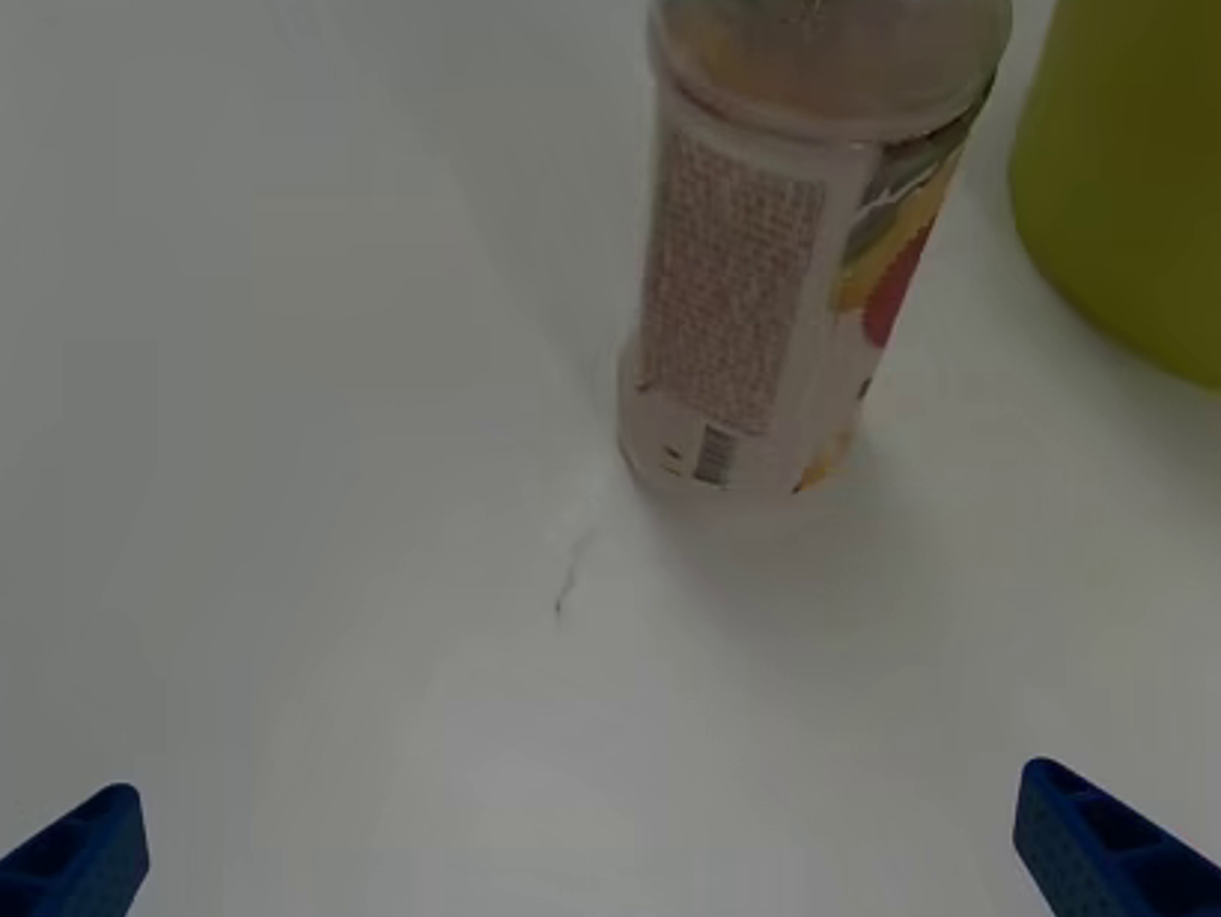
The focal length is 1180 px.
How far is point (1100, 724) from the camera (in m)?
0.298
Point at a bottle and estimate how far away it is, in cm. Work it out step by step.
Location: (820, 84)
Endpoints: (649, 29), (1002, 59)
Size in pixels = √((1002 − 649)² + (59 − 29)²) = 354 px
Actual size ≈ 6.3 cm
Depth = focal length × actual size ÷ size in pixels = 1180 × 6.3 ÷ 354 = 21.0 cm
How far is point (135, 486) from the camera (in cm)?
31.6
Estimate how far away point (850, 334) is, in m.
0.259
